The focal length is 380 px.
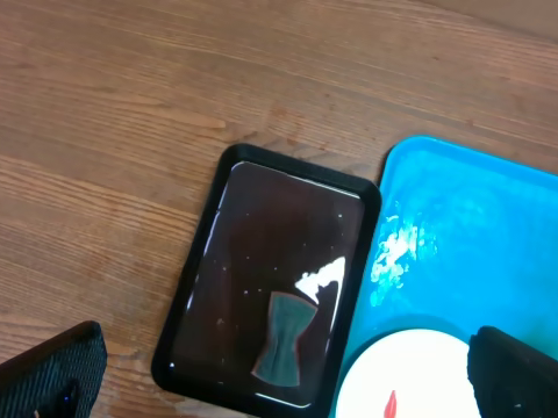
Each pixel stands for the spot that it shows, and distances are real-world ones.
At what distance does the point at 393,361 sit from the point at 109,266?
0.335 meters

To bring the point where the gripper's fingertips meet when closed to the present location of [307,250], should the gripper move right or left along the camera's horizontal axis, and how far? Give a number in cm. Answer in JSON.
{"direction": "right", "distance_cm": 3.2}

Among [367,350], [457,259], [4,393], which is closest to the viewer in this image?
[4,393]

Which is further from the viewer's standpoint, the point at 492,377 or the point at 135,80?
the point at 135,80

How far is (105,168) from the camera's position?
0.453 m

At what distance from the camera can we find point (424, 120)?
0.480m

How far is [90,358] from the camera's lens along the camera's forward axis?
3.54 inches

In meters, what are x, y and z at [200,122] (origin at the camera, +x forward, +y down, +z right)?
(0.469, -0.107, -0.096)

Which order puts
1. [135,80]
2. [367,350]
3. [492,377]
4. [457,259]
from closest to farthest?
[492,377] → [367,350] → [457,259] → [135,80]

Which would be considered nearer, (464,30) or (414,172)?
(414,172)

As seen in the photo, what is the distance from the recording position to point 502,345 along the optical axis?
8.1 cm

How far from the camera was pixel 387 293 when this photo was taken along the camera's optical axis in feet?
1.426

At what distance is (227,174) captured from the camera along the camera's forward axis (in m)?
0.448

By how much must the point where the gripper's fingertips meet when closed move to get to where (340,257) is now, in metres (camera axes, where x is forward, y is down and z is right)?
(0.344, 0.022, 0.070)

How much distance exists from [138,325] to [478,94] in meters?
0.509

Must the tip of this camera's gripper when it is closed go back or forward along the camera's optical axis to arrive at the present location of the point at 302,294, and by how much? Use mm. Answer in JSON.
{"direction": "forward", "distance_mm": 333}

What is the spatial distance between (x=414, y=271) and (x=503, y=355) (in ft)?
1.244

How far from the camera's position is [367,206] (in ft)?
1.467

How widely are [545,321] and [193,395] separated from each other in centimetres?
41.1

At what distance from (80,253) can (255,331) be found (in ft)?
0.710

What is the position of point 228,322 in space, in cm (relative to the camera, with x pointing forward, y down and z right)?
(42.0, 12.6, -5.6)

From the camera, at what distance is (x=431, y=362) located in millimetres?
415

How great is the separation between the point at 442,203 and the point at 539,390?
16.49 inches

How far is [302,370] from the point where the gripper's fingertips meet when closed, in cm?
34.8

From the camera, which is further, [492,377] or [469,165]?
[469,165]

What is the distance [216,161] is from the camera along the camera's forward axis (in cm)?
45.9

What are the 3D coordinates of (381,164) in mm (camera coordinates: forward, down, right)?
(466, -56, 128)
